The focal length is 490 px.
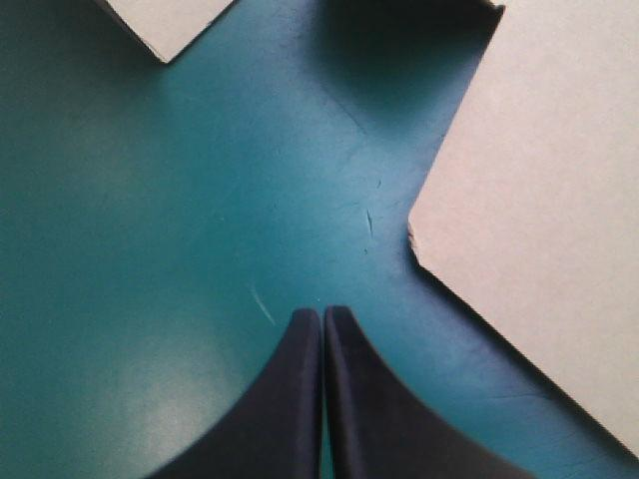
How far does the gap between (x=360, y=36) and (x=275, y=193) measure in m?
0.081

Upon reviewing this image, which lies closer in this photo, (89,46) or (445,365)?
(445,365)

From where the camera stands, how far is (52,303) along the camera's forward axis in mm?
206

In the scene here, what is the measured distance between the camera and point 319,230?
202 millimetres

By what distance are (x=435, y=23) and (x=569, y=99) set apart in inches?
2.54

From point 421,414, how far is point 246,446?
26mm

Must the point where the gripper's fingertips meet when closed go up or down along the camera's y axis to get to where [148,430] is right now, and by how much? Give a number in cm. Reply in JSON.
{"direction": "down", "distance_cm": 5.1}

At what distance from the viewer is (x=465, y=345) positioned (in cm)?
18.5

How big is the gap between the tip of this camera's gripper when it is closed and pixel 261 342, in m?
0.079

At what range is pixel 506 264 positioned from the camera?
0.190 m

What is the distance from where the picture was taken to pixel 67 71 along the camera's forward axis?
0.233 meters

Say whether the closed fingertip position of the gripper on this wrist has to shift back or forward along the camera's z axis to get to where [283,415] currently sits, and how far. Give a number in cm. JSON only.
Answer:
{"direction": "back", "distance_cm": 4.7}

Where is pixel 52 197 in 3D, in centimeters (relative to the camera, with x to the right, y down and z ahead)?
(-11.5, -0.8, 21.8)

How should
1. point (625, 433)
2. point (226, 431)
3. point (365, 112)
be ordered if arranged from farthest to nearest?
point (365, 112), point (625, 433), point (226, 431)

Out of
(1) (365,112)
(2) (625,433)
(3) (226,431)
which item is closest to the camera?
(3) (226,431)

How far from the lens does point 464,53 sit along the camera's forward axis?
0.213 meters

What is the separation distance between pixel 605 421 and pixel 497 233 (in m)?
0.074

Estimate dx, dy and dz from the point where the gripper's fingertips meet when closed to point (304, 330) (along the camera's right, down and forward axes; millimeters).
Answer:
(-4, -7, -17)

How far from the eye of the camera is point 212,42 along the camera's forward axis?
0.228m

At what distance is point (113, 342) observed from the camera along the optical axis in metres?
0.199

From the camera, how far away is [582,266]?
18.7 cm

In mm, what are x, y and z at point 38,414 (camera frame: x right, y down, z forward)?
(-109, 79, 196)

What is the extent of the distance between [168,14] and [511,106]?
0.149 meters

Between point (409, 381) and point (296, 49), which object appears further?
point (296, 49)

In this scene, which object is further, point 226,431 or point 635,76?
point 635,76

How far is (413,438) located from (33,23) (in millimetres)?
261

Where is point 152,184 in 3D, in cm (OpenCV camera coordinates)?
(-7.1, -1.3, 21.4)
